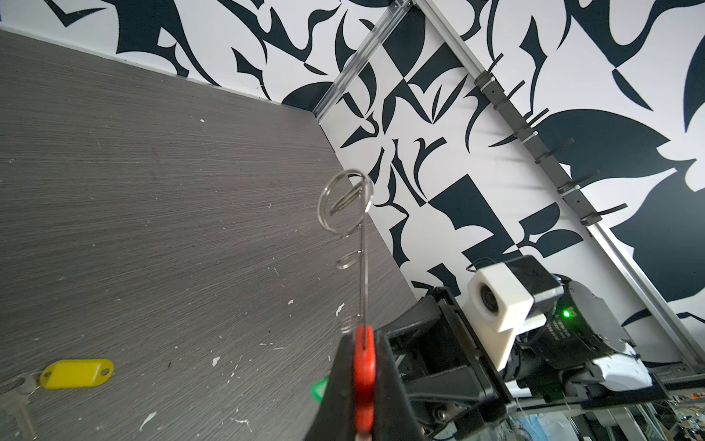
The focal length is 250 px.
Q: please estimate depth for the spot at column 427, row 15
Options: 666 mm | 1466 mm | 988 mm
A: 666 mm
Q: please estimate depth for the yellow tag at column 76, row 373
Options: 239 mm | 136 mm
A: 239 mm
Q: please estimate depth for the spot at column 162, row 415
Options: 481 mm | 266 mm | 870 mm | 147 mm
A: 266 mm
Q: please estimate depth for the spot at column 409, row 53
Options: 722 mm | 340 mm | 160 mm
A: 722 mm
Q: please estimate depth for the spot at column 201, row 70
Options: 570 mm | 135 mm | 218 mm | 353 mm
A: 570 mm
